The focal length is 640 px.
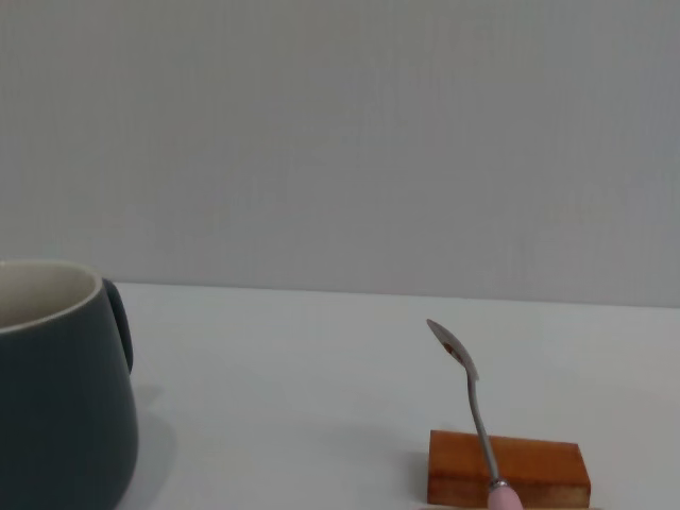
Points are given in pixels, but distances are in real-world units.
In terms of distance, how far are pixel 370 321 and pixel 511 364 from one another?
100 millimetres

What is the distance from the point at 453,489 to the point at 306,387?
0.115 metres

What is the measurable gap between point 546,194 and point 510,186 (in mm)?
25

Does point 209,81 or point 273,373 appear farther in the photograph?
point 209,81

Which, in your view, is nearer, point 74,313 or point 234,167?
point 74,313

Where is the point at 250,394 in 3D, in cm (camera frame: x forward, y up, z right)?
(33.5, -7.2, -5.0)

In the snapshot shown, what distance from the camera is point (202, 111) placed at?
0.436 metres

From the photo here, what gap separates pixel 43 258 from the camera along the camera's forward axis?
1.631 feet

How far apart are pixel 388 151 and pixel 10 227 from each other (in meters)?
0.292

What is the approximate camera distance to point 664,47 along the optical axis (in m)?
0.392

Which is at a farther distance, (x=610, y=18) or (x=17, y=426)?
(x=610, y=18)

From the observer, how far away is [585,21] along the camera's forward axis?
39.1 cm

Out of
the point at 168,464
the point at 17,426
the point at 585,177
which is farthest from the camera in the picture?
the point at 585,177

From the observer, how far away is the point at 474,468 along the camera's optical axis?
9.89 inches

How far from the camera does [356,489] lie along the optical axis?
0.263m

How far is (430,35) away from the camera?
402 millimetres

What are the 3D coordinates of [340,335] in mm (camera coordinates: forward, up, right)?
(407, -50, -4)

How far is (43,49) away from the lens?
0.431 metres

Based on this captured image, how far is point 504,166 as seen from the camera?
429 mm

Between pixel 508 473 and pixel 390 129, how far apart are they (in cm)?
24.7

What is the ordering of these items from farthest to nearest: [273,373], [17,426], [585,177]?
[585,177]
[273,373]
[17,426]

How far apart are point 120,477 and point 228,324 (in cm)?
18.9

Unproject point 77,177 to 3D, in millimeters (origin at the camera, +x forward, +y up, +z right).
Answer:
(466, 56, -194)
